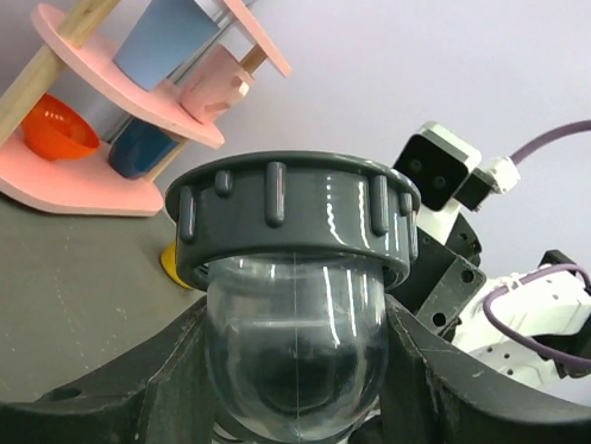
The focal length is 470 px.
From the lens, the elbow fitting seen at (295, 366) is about 10.2 cm away.
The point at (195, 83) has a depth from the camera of 74.5 cm.
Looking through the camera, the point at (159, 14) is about 59.2 cm away.
